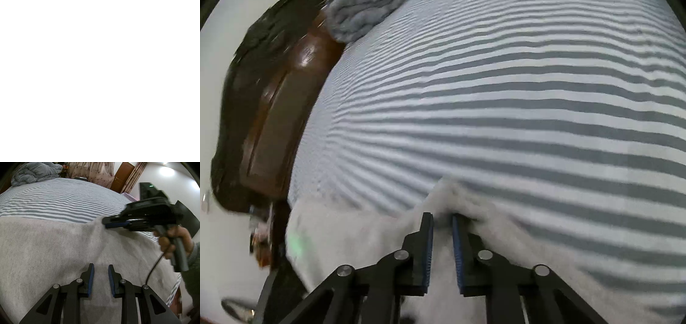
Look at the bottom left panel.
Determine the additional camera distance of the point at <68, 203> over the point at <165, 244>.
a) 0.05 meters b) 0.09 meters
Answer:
b) 0.09 meters
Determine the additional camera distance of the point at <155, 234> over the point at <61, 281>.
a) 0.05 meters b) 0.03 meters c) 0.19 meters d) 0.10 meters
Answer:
a) 0.05 meters
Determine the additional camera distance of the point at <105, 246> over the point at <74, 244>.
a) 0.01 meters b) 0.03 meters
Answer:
b) 0.03 meters
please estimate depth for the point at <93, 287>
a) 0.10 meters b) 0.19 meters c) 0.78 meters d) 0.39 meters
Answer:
a) 0.10 meters
